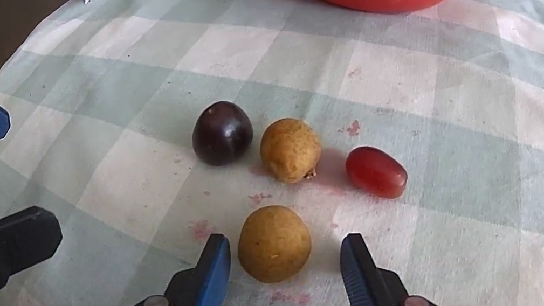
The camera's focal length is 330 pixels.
<question>Would you mind estimating how wide the tan fruit at x=290, y=149 is? Tell me briefly.</question>
<answer>Maybe 1.0 in.</answer>
<question>I'd like the real length of the red grape-like fruit at x=375, y=171, please. Tell me briefly.</question>
<answer>1.1 in.</answer>
<question>Looking at the picture, what's the actual width of the dark purple plum at x=221, y=133? Tell me briefly.</question>
<answer>Around 1.2 in across.</answer>
<question>The checked tablecloth at x=498, y=87 and the dark purple plum at x=221, y=133: which of them is farther from the lens? Tell me briefly.</question>
<answer>The checked tablecloth, I'd say.</answer>
<question>What's the depth to the tan fruit at x=290, y=149? Tell me briefly.</question>
<answer>That's 5.3 in.</answer>
<question>What's the actual width across the red grape-like fruit at x=375, y=171? Tell me briefly.</question>
<answer>I'd estimate 0.7 in.</answer>
<question>Depth to the red grape-like fruit at x=375, y=171, please. Tell me briefly.</question>
<answer>About 5.2 in.</answer>
